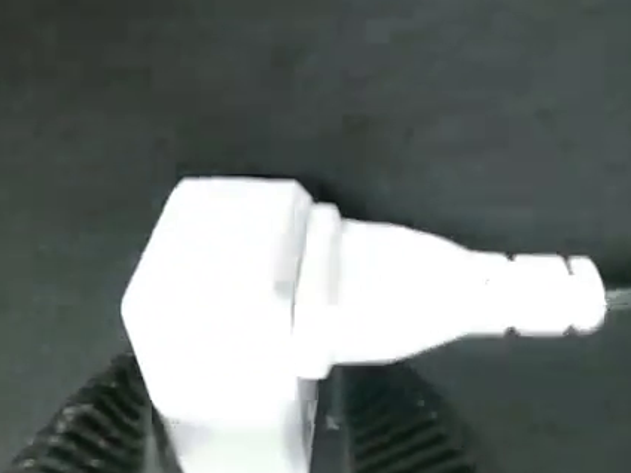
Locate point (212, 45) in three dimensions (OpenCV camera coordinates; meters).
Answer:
(-0.014, -0.027, 0.095)

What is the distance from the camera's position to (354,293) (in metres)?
0.100

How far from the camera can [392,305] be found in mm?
100

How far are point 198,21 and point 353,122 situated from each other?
2.6 cm

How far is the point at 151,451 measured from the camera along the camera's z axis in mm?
95

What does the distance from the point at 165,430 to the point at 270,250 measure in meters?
0.036

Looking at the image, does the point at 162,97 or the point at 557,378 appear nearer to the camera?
the point at 162,97

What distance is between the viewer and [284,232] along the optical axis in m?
0.099

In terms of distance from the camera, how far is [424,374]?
0.403 feet

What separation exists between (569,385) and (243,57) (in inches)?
3.12

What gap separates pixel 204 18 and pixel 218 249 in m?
0.032

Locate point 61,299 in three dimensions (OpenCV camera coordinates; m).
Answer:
(-0.046, 0.012, 0.122)

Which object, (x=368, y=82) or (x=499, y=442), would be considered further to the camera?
(x=499, y=442)

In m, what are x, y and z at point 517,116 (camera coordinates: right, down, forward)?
(0.028, -0.017, 0.096)

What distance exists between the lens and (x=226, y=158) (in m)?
0.104

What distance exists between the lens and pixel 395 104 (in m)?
0.097

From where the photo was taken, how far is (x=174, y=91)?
99mm

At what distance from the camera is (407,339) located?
0.334ft

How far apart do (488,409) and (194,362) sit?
0.193 feet

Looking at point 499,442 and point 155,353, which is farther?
point 499,442
